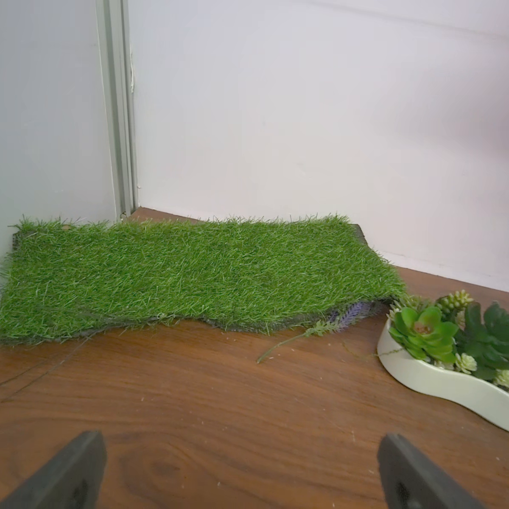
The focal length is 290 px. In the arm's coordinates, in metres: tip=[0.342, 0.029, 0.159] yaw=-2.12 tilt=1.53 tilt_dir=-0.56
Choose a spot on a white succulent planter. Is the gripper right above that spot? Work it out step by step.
White succulent planter: pixel (454, 386)
Where the gripper would land: below the image
Gap right in the image ≈ 0.224 m
Gap up in the image ≈ 0.131 m
Image right, in the arm's axes = (cos(yaw), sin(yaw)) = (cos(-2.12), sin(-2.12)) = (-0.522, -0.853)
Image up, in the arm's axes = (-sin(yaw), cos(yaw)) = (0.853, -0.522)
Move = gap right × image right + gap up × image up = 0.224 × (-0.522, -0.853) + 0.131 × (0.853, -0.522) = (-0.005, -0.259) m
Goal = tip + move = (0.342, 0.029) + (-0.005, -0.259) = (0.337, -0.230) m
Distance to move = √((-0.005)² + (-0.259)²) = 0.259 m
Lined up (within 0.02 m)? 0.259 ≥ 0.02, so no
